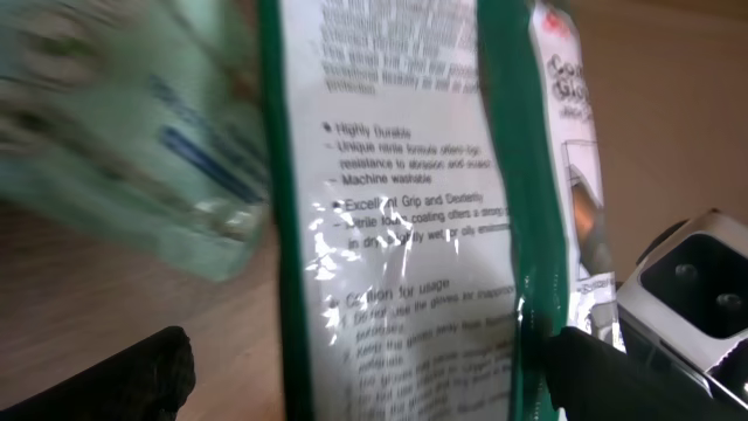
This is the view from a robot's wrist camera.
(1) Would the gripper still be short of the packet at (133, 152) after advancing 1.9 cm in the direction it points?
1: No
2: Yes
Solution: 2
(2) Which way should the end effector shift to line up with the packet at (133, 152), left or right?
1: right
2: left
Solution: 2
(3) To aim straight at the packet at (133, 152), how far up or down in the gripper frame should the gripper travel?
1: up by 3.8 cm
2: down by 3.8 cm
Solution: 1
